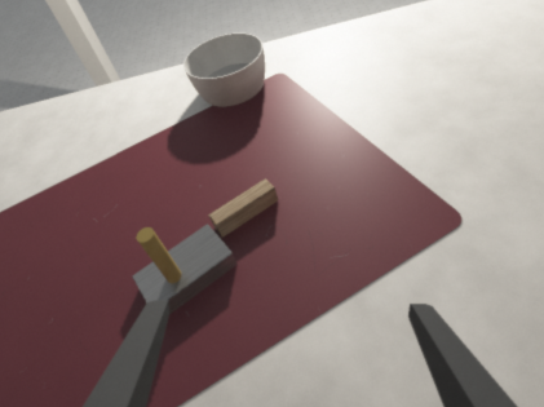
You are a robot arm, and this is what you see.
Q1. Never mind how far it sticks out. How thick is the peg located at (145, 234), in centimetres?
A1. 1.3

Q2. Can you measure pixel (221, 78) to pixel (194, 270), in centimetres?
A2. 23.3

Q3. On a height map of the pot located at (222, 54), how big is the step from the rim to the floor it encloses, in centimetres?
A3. 4.1

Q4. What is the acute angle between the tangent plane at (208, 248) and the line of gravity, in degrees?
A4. 90

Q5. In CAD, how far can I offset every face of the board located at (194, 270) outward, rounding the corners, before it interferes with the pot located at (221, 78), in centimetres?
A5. 18.5

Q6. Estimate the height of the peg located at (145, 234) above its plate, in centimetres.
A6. 5.8

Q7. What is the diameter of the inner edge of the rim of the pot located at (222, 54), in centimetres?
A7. 9.8

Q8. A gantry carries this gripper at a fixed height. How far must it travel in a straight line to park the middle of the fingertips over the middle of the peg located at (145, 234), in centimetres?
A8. 16.2

